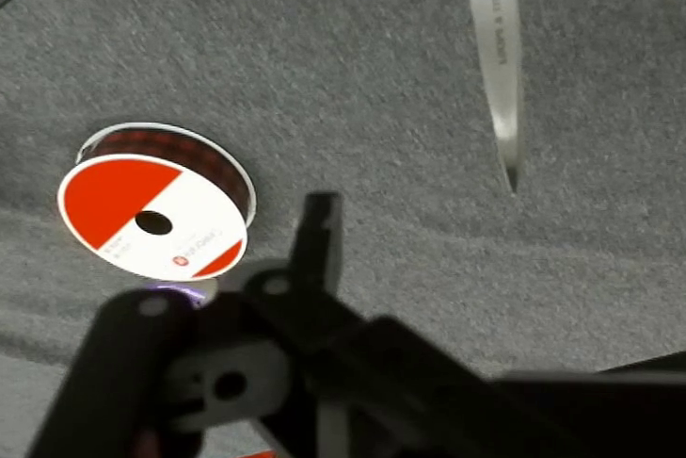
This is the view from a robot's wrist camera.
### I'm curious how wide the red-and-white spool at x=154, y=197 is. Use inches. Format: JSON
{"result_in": 3.6}

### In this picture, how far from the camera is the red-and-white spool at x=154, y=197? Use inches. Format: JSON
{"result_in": 14.0}

